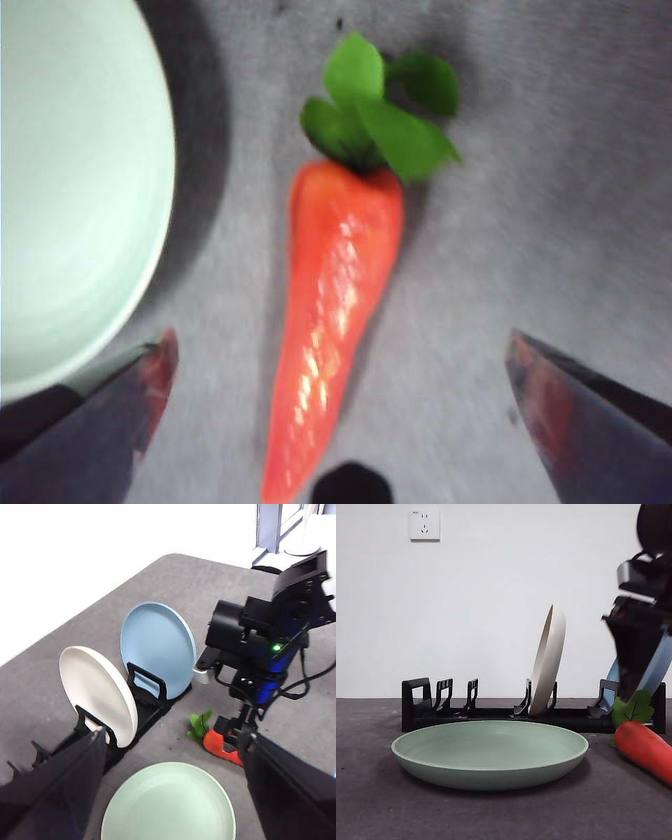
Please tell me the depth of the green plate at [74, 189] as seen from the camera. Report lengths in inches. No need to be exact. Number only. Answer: 8
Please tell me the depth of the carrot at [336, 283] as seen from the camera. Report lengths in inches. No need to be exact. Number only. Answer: 6
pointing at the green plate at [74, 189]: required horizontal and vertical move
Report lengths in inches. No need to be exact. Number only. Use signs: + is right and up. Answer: [-5, 1]
